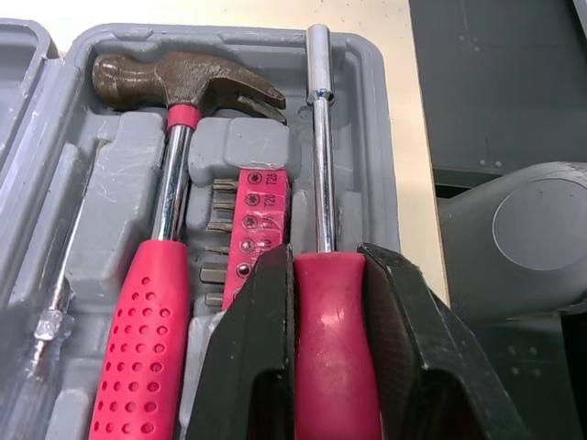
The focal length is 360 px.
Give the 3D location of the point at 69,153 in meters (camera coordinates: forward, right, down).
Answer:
(0.122, -0.078, -0.024)

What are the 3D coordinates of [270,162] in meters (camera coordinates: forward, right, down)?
(0.122, -0.008, -0.020)

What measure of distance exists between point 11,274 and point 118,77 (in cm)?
8.0

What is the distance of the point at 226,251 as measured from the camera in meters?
0.114

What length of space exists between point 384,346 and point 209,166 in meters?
0.081

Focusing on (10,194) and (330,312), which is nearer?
(330,312)

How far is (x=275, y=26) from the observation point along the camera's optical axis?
17.6 centimetres

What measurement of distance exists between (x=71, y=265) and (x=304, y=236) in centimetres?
7.1

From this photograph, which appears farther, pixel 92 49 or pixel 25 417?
pixel 92 49

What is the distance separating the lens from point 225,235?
0.120 meters

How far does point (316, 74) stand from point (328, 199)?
46 millimetres

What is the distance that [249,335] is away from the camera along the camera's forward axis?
6.3 cm

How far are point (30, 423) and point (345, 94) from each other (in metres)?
0.147

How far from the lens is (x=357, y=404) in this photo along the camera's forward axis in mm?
71

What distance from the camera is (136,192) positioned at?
0.118m

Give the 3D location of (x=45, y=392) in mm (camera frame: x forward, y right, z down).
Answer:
(99, -70, 48)

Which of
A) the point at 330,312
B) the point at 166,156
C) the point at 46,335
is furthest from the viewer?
the point at 166,156

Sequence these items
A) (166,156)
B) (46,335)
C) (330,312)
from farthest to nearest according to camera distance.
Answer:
1. (166,156)
2. (46,335)
3. (330,312)

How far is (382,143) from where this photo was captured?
0.415ft

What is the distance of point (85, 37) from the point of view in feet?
0.455

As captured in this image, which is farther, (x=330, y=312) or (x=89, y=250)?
(x=89, y=250)

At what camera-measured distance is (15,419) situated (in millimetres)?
95

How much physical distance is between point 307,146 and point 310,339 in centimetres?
7.9
